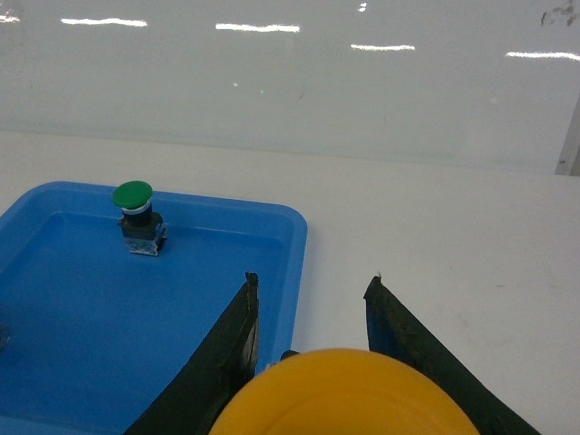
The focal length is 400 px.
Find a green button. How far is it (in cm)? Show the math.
Position in the image: (130, 195)
Endpoints: (113, 195), (151, 195)
Span in pixels = 151 - 113 = 38 px
Physical span ≈ 3.6 cm
Depth = focal length × physical span / span in pixels = 400 × 3.6 / 38 = 37.9 cm
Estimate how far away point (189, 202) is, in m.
0.438
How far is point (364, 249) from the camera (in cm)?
42.8
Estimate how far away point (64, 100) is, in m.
0.614
